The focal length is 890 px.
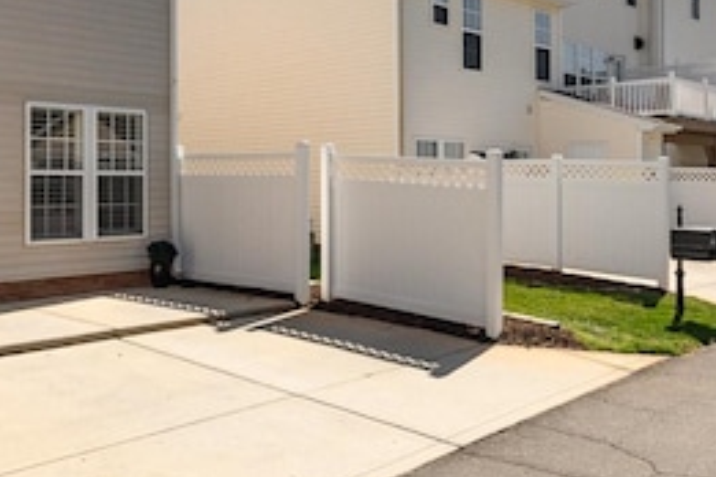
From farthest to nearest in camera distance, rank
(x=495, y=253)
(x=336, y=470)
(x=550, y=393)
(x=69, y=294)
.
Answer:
(x=69, y=294) > (x=495, y=253) > (x=550, y=393) > (x=336, y=470)

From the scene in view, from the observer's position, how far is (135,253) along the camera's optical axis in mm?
12324

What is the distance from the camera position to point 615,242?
1328 centimetres

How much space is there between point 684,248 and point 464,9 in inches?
372

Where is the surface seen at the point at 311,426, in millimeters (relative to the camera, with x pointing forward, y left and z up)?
(6522, 339, -1342)

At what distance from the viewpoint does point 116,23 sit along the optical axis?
11987mm

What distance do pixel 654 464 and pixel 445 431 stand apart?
1.42 m

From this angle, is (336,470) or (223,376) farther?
(223,376)

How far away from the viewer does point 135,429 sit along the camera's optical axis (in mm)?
6335

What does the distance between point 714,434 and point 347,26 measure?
41.4 ft

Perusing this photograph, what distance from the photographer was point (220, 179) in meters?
12.2

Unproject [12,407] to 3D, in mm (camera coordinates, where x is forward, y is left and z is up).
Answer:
(6789, 2613, -1261)

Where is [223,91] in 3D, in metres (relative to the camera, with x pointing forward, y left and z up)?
(19.75, 3.02, 3.32)

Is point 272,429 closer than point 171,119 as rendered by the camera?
Yes

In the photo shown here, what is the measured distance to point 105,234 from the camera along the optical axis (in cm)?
1199

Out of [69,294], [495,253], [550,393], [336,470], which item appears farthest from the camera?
[69,294]

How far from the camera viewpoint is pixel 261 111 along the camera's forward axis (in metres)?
19.0

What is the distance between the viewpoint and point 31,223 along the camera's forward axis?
11.1 meters

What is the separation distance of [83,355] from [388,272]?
12.1 feet

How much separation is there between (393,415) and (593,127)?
49.7 feet

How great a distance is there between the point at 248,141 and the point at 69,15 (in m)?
7.97

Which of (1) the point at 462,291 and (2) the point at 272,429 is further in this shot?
(1) the point at 462,291

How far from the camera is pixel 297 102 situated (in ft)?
60.4
